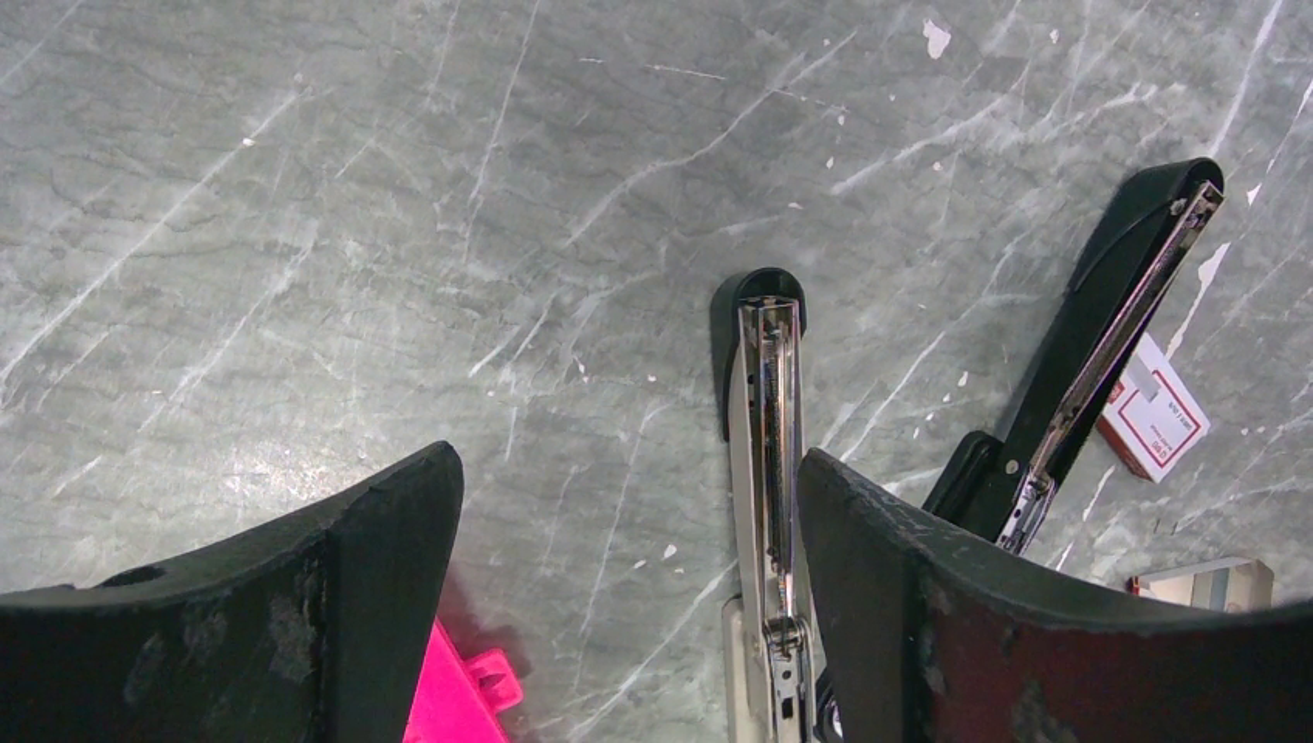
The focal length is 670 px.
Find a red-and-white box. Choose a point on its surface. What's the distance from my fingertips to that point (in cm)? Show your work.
Where the fingertips would meet: pixel (627, 454), depth ≈ 14.9 cm
Red-and-white box: pixel (1151, 421), depth ≈ 30.1 cm
Ahead = object depth - fingertip depth = 30.1 - 14.9 = 15.2 cm
Right of the fingertips ≈ 23.2 cm
Down from the fingertips ≈ 0.4 cm
Distance = sqrt(ahead^2 + right^2 + down^2) = sqrt(15.2^2 + 23.2^2 + 0.4^2) = 27.7 cm
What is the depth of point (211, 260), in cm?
20.8
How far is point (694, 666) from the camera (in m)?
0.283
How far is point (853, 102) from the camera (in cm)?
24.8
